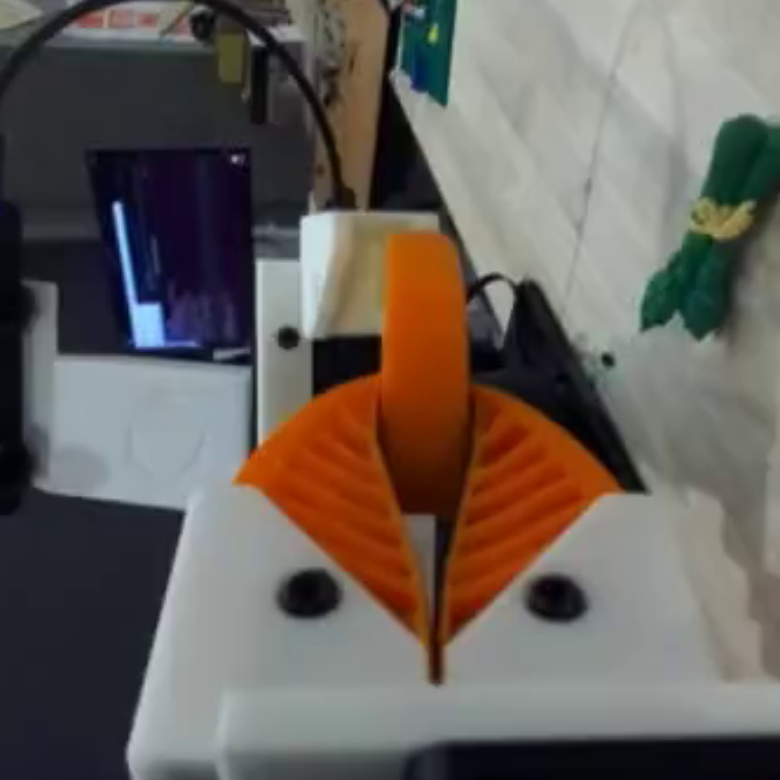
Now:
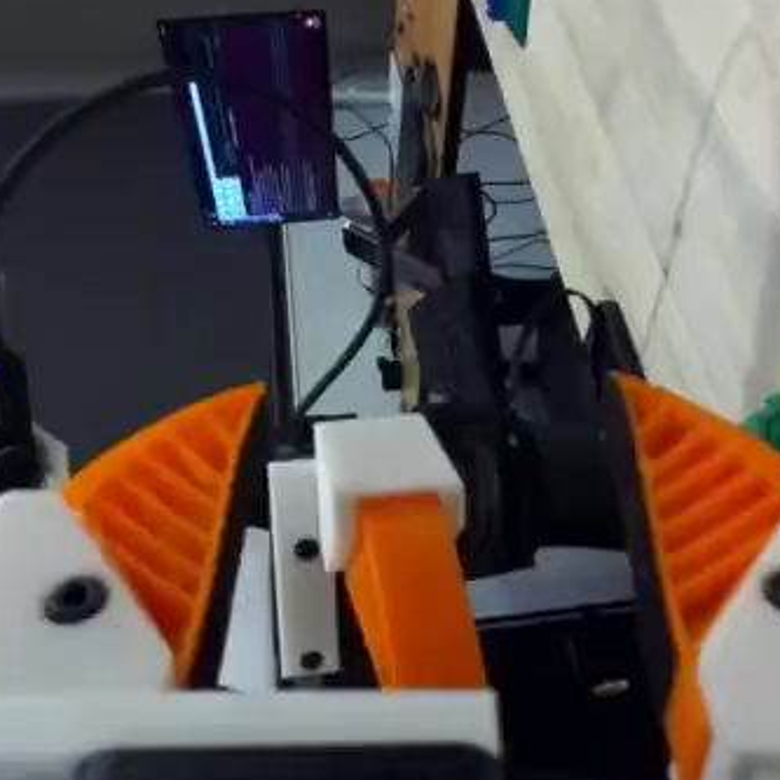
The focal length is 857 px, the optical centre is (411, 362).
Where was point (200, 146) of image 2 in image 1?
[122, 274]
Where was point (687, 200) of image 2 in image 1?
[595, 160]
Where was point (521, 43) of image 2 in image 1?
[442, 104]
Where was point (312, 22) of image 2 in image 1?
[237, 159]
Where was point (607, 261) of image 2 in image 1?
[527, 247]
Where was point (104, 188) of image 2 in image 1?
hidden
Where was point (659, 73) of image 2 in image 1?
[566, 69]
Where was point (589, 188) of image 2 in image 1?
[508, 196]
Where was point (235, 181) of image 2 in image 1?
[155, 307]
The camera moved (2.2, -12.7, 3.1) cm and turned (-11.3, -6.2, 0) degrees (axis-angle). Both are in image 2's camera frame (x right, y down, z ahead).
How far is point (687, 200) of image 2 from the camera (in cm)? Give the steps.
Match in image 1: (595, 160)
Lens distortion: small
Corrected for the turn = (595, 160) rotated by (11.3, 6.2, 0) degrees = (712, -40)
Parallax in y = -40 − 200 = -240 px
Pixels from centre = -40 − 362 = -402 px
Depth = (focal length × move down − pixels from centre × move ahead) / parallax = (857 × (-12.7) − (-402) × 3.1) / (-240) = (-10883.9 − (-1246.2)) / (-240) = -9637.7 / (-240) = 40.2 cm
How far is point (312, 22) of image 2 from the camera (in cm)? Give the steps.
Match in image 1: (237, 159)
Lens distortion: small
Corrected for the turn = (237, 159) rotated by (11.3, 6.2, 0) degrees = (323, -26)
Parallax in y = -26 − 22 = -48 px
Pixels from centre = -26 − 362 = -388 px
Depth = (focal length × move down − pixels from centre × move ahead) / parallax = (857 × (-12.7) − (-388) × 3.1) / (-48) = (-10883.9 − (-1202.8)) / (-48) = -9681.1 / (-48) = 201.7 cm
